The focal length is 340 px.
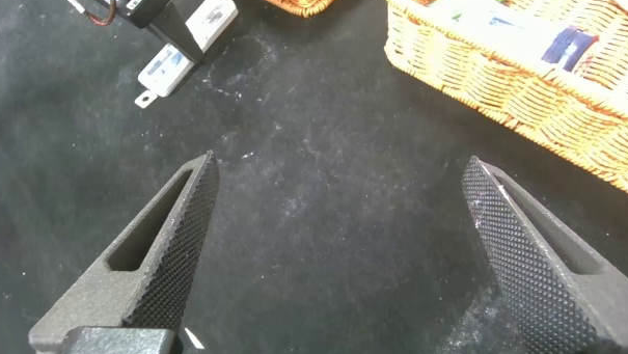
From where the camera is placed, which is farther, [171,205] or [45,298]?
[45,298]

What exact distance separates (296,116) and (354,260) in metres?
0.134

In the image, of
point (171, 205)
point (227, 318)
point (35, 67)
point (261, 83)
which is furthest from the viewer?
point (35, 67)

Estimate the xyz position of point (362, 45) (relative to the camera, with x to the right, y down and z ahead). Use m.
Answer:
(0.045, -0.121, 0.312)

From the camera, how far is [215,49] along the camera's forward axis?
35.5 cm

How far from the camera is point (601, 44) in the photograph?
25.6cm

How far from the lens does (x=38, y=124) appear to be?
36.9cm

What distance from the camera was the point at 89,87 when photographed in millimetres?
375

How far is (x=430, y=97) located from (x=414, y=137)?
0.040m

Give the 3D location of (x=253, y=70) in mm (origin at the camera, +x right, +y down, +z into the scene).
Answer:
(-59, -104, 331)

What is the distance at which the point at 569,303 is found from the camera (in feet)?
0.225

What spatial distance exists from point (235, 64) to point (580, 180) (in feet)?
1.006

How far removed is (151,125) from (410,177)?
0.829 feet

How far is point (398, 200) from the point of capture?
0.249 m

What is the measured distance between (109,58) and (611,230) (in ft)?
1.610

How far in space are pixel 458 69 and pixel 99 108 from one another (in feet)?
1.160

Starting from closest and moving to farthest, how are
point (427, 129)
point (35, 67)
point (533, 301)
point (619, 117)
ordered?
1. point (533, 301)
2. point (619, 117)
3. point (427, 129)
4. point (35, 67)

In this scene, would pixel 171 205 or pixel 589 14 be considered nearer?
pixel 171 205

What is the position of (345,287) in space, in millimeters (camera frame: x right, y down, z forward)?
(22, 76, 233)

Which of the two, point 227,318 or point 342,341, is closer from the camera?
point 342,341

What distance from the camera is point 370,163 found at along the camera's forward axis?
0.870 ft

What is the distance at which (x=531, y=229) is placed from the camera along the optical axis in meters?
0.084

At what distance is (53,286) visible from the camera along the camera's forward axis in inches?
11.29
